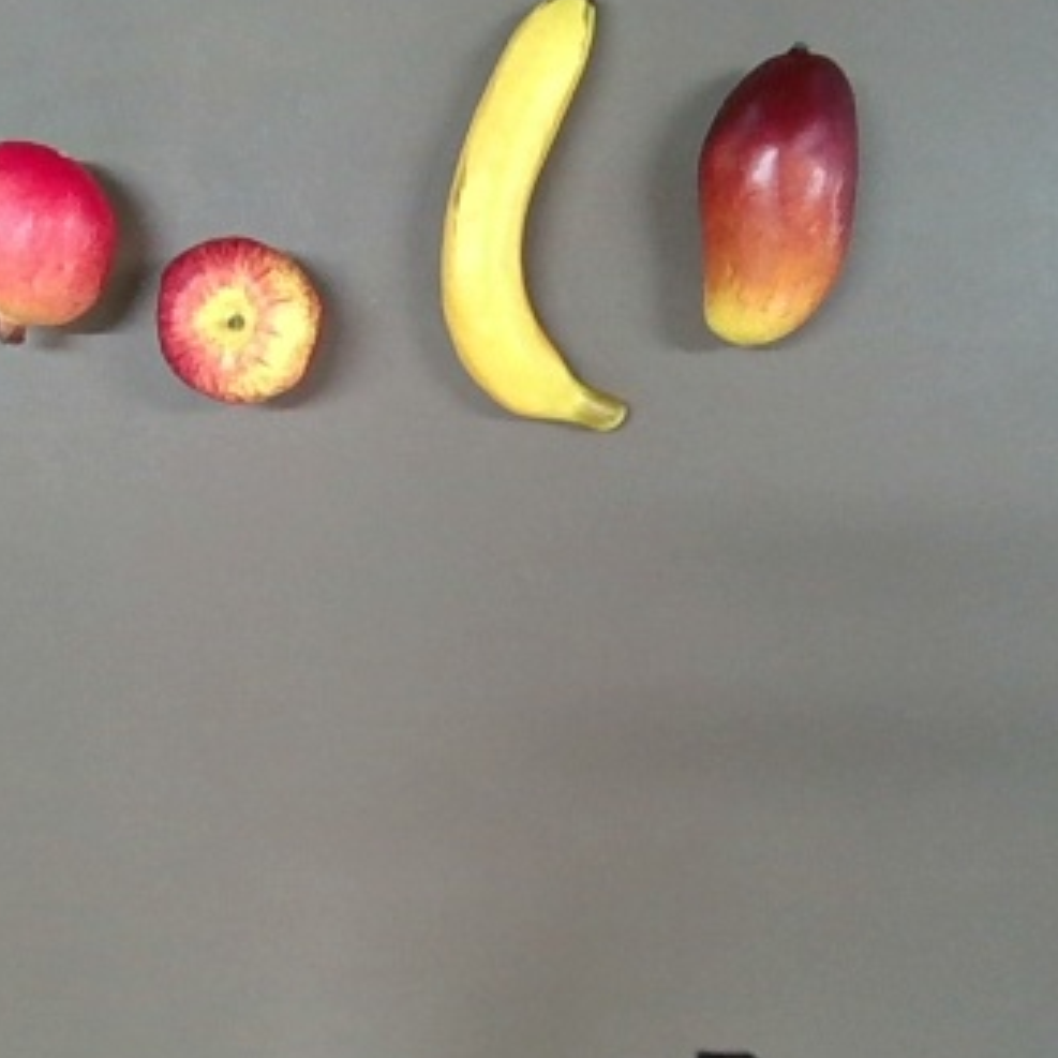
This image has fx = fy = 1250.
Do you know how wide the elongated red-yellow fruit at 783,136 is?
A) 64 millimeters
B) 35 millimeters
A)

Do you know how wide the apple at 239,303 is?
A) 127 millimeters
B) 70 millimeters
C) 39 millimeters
B)

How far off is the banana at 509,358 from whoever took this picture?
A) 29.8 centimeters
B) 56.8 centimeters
B)

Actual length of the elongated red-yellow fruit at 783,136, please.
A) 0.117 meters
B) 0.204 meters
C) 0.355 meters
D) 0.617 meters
A)

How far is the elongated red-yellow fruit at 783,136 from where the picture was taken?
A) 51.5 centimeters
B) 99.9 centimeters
A)

